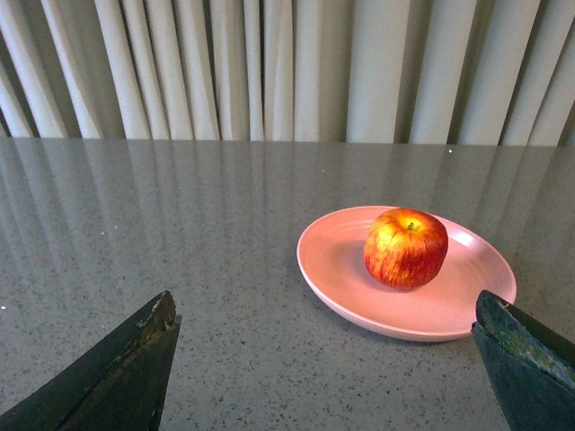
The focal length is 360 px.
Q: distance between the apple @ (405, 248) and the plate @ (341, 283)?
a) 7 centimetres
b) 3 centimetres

a

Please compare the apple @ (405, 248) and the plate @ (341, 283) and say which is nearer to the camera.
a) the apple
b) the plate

a

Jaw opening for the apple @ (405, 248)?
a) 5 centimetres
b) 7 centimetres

b

